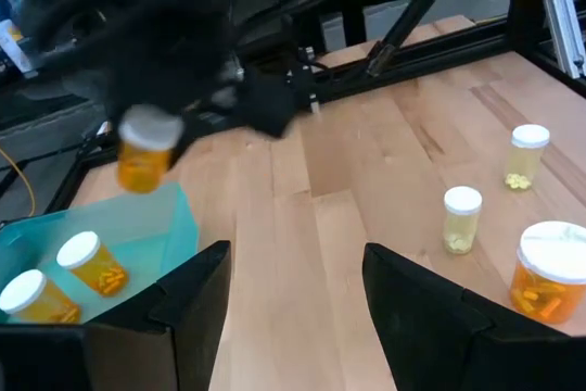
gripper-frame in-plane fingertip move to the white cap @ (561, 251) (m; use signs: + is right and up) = +0.177, -0.051
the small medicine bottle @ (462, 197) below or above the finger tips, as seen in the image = above
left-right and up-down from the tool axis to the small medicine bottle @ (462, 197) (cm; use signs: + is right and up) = +14.5, -3.8
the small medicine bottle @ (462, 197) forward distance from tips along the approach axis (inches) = 6.6
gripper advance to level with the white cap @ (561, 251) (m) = 0.101
